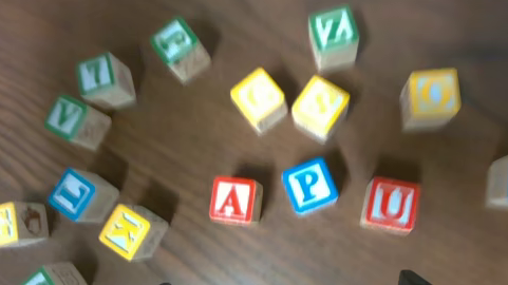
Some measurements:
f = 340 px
Suppose the yellow cube located at column 258, row 97 got nudged directly away from the pale wooden cube located at column 104, row 73. Would it move to the right or left in the image?
right
Would pushing the yellow cube located at column 258, row 97 to the right, as seen from the camera, move it toward the pale wooden cube located at column 104, row 73?
no
